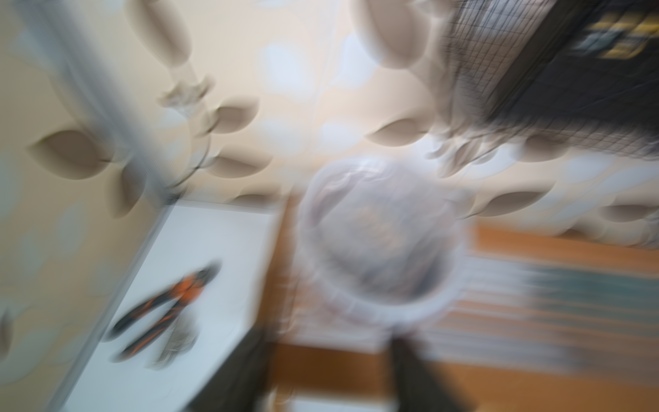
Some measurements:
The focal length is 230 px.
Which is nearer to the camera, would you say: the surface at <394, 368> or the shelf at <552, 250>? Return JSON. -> {"value": "surface at <394, 368>"}
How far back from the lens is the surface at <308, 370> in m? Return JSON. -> {"value_m": 0.107}
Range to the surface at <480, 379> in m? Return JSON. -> {"value_m": 0.113}
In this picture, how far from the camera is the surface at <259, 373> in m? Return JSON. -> {"value_m": 0.092}
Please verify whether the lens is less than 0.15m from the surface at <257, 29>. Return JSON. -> {"value": false}
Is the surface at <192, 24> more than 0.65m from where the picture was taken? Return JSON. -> {"value": false}
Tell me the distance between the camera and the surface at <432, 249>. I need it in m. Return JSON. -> {"value_m": 0.086}
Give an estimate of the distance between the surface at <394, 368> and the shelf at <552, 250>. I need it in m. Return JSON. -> {"value_m": 0.158}
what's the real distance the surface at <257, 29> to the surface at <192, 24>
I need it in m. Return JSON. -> {"value_m": 0.084}
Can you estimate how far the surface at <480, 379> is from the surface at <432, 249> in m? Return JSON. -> {"value_m": 0.078}
